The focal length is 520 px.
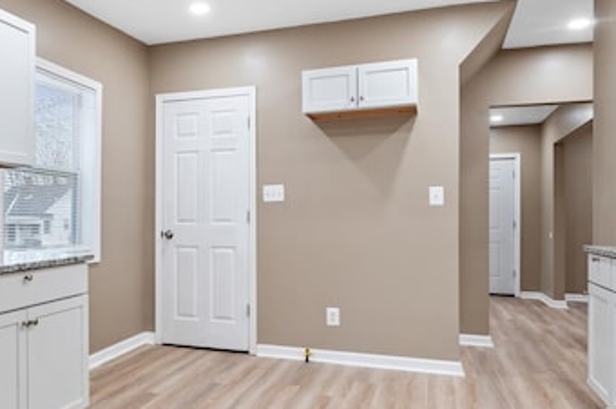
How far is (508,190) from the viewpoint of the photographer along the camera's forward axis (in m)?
8.11

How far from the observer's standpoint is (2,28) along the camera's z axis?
2467 mm

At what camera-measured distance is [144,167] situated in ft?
14.6

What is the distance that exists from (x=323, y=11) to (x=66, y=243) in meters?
2.62

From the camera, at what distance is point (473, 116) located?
4.97 m

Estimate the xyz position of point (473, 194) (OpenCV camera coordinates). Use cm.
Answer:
(141, -8, 486)

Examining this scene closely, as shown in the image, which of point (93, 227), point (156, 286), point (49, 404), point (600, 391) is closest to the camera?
point (49, 404)

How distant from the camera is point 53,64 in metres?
3.35

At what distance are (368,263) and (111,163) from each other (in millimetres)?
2199

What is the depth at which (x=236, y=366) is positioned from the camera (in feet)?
12.8

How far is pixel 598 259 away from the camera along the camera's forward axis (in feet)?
10.5

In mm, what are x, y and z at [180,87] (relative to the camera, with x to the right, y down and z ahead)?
(-1154, -1037, 4505)

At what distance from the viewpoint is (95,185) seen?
380 cm

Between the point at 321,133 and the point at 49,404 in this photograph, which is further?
the point at 321,133

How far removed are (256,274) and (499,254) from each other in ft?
16.3

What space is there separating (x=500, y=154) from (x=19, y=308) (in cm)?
732

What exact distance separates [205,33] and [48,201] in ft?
6.50

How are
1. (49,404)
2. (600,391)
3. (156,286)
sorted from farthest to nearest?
1. (156,286)
2. (600,391)
3. (49,404)

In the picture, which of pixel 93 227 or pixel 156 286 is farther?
pixel 156 286

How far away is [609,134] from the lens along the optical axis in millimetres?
3633

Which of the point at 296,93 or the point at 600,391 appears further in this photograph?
the point at 296,93

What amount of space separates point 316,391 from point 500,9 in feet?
9.80

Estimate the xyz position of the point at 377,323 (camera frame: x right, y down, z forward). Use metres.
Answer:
(0.51, 0.92, 4.08)
